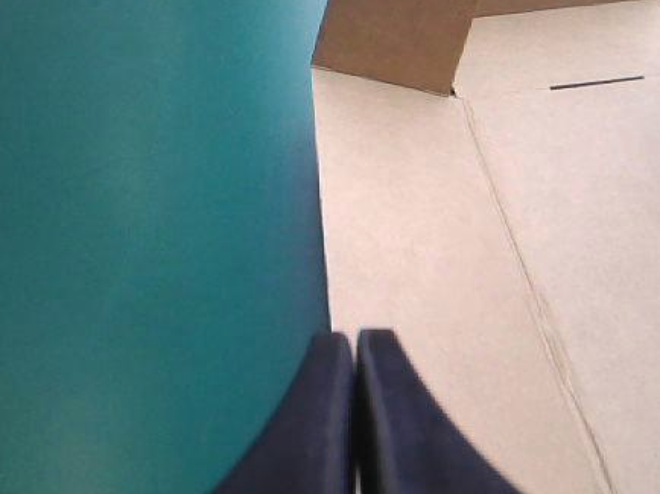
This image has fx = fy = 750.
(1) Where is the box at column 627, row 243 left-right relative to the gripper fingers, and how far, in cm? Round it. Count right as positive.
Solution: +14
(2) How much approach distance remains between the fingertips and the box at column 627, row 243, in cm? Round it.
Solution: 24
